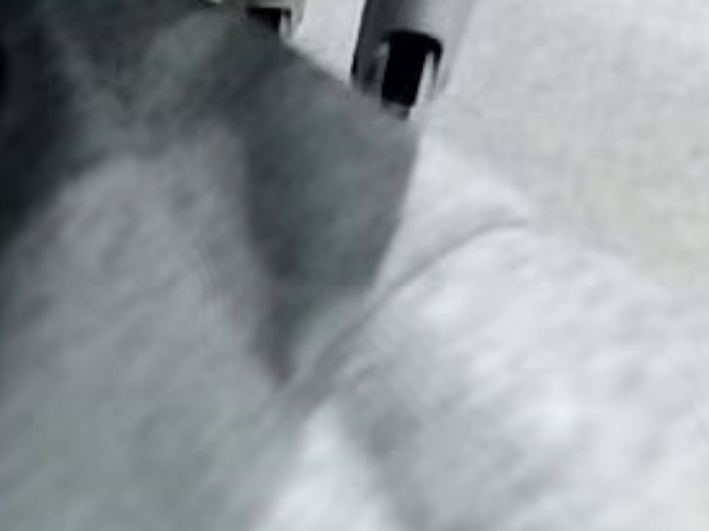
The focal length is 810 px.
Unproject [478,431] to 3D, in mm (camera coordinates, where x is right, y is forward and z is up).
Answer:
(15, 113, -22)

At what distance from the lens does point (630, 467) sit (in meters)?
0.117

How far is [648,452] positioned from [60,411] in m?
0.077

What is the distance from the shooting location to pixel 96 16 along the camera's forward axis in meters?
0.110

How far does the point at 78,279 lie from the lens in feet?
0.328

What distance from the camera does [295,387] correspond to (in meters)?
0.108

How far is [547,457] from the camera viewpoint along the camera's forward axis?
0.372ft

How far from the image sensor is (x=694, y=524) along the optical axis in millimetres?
116

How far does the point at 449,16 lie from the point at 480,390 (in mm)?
51

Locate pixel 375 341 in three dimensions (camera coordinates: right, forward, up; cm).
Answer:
(0.3, 11.6, -1.1)

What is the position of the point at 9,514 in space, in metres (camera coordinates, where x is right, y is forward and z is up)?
(-0.038, 0.086, -0.028)

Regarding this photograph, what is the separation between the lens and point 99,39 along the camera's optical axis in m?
0.109

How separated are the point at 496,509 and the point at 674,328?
0.041 metres

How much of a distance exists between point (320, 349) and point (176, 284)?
2.1 centimetres

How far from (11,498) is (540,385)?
0.071m

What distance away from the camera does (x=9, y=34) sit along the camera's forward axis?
0.100 m

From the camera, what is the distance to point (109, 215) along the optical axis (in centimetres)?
10.5
